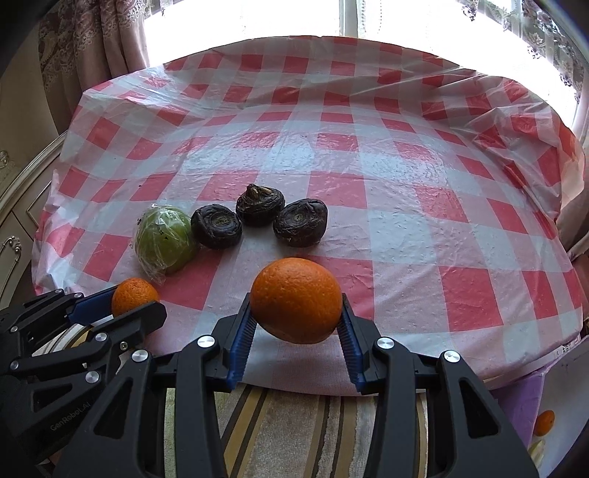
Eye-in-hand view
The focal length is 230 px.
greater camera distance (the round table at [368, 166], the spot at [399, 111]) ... The spot at [399, 111]
